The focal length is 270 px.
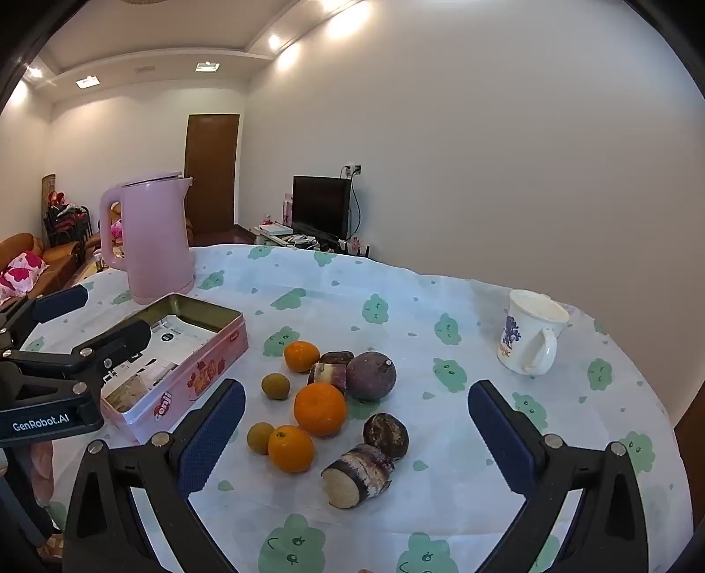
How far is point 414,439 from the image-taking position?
8.85 inches

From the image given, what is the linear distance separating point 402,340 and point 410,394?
0.11 m

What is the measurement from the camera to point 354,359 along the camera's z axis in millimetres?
272

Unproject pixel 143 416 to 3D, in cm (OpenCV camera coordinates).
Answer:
(-18.0, 9.5, 16.1)

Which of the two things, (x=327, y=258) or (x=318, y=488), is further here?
(x=327, y=258)

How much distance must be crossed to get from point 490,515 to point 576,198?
1.27m

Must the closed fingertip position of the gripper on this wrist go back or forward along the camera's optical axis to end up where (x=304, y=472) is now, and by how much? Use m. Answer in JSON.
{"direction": "forward", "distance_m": 0.056}

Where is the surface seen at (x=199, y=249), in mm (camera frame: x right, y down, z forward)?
(-349, -120, 521)

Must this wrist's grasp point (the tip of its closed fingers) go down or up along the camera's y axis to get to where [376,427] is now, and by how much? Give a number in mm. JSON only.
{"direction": "down", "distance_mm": 64}

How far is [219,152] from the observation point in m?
3.42

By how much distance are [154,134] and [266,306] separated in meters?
4.39

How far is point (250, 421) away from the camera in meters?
0.22

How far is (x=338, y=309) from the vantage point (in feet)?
1.44

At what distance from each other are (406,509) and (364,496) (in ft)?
0.13

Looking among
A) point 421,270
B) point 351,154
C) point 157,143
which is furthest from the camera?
point 157,143

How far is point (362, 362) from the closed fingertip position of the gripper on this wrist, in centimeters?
13.2

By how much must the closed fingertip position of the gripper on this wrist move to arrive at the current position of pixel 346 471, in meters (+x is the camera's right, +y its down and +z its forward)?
(-0.008, 0.077, 0.029)

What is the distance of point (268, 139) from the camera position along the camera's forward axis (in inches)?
108.72

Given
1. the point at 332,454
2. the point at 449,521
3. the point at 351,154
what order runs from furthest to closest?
the point at 351,154 → the point at 332,454 → the point at 449,521

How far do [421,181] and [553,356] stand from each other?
1421 millimetres

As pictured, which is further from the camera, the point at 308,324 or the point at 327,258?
the point at 327,258

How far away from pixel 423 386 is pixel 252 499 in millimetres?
215

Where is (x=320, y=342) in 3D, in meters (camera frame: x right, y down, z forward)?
(-0.048, 0.051, 0.357)

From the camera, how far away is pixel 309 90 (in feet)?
6.58

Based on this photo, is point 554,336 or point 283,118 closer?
point 554,336

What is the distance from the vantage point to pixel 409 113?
1.35 m

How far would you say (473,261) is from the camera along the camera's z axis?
1322mm
